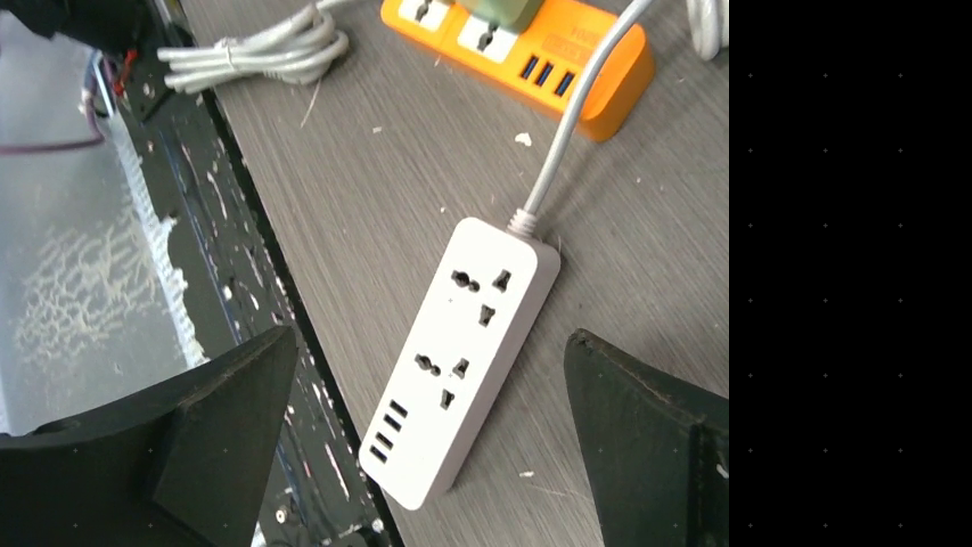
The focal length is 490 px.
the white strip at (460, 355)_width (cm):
5.6
